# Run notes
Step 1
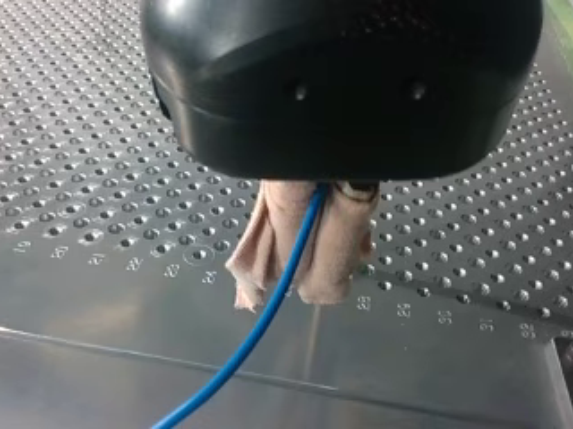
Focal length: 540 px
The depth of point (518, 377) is 24.3 cm.
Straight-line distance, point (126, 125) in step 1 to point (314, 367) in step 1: 23.6 cm.
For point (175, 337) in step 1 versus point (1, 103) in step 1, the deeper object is point (1, 103) in step 1.
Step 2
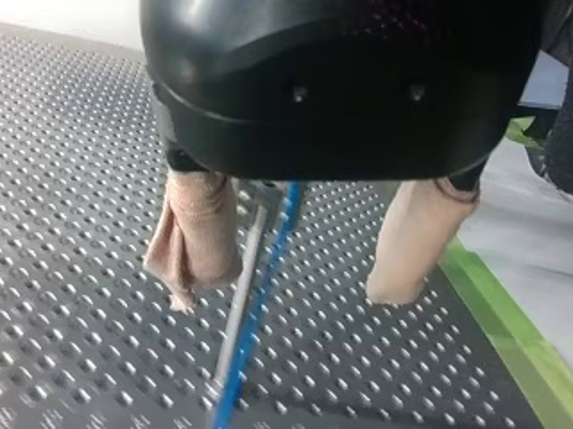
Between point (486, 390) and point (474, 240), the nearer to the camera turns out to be point (486, 390).
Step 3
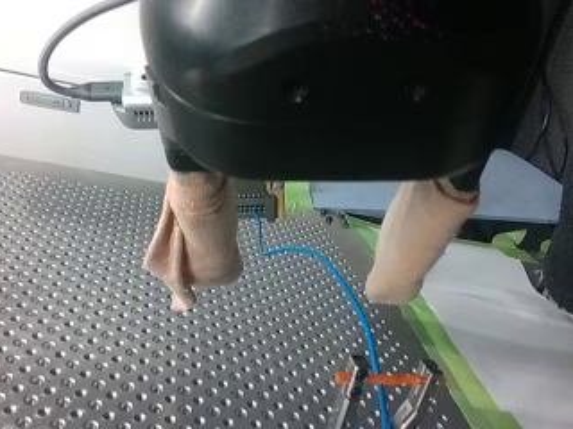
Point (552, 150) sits 117.5 cm from the camera.
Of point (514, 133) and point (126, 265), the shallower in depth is point (126, 265).
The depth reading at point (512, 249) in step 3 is 94.0 cm.
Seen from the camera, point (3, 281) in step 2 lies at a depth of 31.9 cm.
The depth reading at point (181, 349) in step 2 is 30.5 cm.
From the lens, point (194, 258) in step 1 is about 28.8 cm away.
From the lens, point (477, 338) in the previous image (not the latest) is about 38.2 cm away.
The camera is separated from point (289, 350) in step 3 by 47.2 cm.
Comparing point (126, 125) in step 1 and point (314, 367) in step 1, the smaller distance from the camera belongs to point (314, 367) in step 1.
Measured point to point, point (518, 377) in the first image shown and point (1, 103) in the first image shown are 38.4 cm apart.
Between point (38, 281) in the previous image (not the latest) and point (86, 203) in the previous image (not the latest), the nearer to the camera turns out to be point (38, 281) in the previous image (not the latest).
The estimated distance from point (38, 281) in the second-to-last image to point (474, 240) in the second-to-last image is 38.7 cm.
